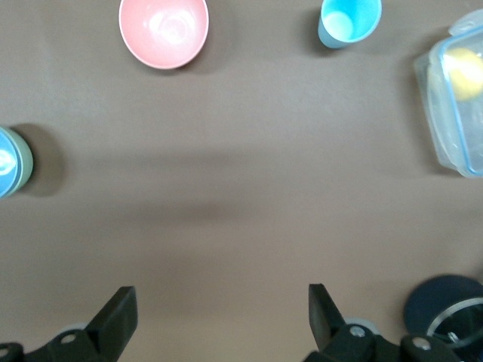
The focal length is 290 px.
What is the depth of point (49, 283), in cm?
58.5
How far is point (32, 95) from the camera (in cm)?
51.4
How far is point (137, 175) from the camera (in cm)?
53.2
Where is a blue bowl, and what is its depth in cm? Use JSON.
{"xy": [5, 162], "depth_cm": 49.1}
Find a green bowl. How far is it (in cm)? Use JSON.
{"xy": [29, 164], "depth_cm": 51.2}
